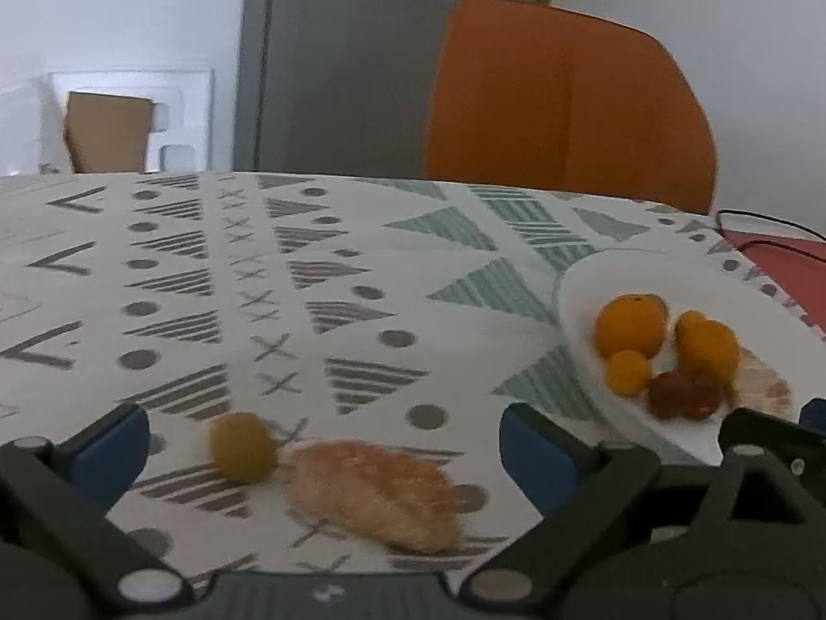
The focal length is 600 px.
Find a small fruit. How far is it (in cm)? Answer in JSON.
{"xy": [241, 444], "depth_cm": 21.6}
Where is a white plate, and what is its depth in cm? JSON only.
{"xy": [769, 328], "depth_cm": 30.8}
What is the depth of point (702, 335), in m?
0.285
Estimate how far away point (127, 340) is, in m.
0.277
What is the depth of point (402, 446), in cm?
24.7
